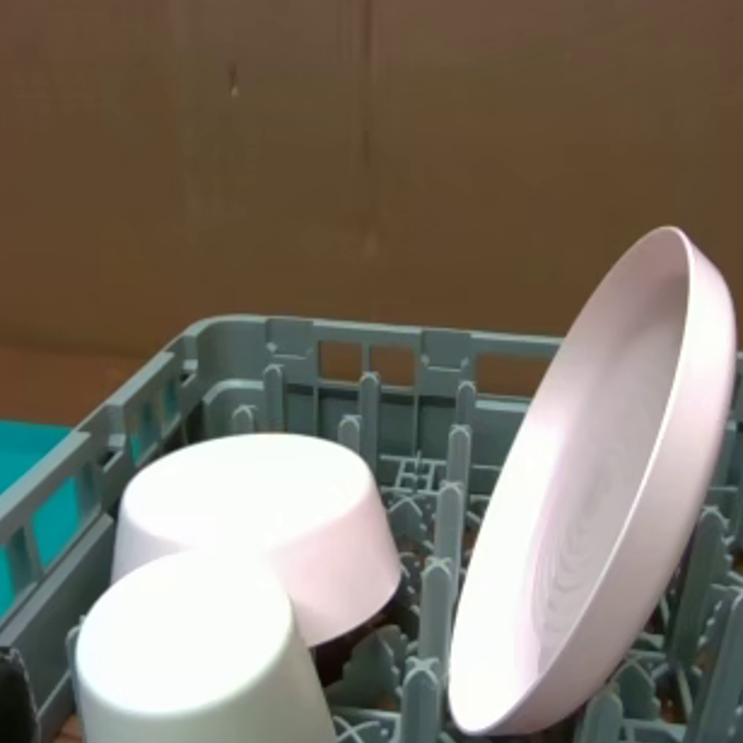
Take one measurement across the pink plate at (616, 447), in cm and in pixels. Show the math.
Actual span ~ 14.9 cm
Edge pixels: (499, 732), (700, 254)
Span in the image = sqrt((700 - 499)**2 + (732 - 254)**2) = 519 px
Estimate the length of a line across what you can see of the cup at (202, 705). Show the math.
Actual span ~ 6.2 cm
Edge pixels: (84, 723), (320, 688)
Span in the image = sqrt((320 - 84)**2 + (723 - 688)**2) = 239 px
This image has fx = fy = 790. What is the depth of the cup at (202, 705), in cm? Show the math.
Distance from the camera = focal length * actual span / span in the image = 790 * 6.2 / 239 = 20.5 cm
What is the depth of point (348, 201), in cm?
58.4
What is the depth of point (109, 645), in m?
0.204
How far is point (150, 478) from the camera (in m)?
0.314
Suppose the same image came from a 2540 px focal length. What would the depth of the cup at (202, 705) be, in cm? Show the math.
Distance from the camera = focal length * actual span / span in the image = 2540 * 6.2 / 239 = 65.9 cm
